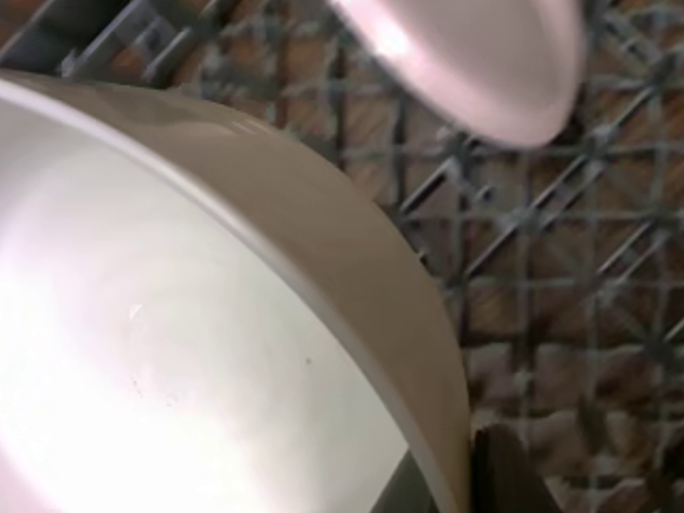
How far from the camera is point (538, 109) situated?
292 millimetres

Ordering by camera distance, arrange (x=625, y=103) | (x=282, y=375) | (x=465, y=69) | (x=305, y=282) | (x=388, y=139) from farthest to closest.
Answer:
(x=388, y=139), (x=625, y=103), (x=465, y=69), (x=282, y=375), (x=305, y=282)

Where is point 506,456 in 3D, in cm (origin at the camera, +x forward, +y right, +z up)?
(8.0, 1.9, -2.3)

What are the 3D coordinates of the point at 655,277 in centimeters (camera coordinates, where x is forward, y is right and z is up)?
(36.8, 17.6, -1.3)

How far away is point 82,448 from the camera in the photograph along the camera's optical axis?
0.495 feet

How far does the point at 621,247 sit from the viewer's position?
1.222ft

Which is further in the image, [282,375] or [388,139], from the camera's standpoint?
[388,139]

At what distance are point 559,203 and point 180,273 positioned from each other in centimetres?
28.7

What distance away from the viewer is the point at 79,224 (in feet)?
0.457

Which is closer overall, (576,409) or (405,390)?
(405,390)

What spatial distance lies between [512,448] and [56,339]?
0.326 ft

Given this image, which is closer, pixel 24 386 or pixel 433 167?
pixel 24 386

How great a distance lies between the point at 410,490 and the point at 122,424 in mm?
92

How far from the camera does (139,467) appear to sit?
150 millimetres

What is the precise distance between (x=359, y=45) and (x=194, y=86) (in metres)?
0.106

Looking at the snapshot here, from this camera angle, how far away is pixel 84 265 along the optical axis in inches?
5.63

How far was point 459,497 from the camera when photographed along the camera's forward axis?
73 millimetres

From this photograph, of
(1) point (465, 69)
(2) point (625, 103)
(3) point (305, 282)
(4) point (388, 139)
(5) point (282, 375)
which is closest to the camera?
(3) point (305, 282)

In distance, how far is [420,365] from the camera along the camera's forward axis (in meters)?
0.087

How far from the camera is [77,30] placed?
17.12 inches

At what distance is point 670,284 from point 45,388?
12.75 inches

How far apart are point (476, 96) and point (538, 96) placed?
4.8 centimetres

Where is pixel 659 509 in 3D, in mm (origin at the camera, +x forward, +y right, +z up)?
(375, 179, -144)
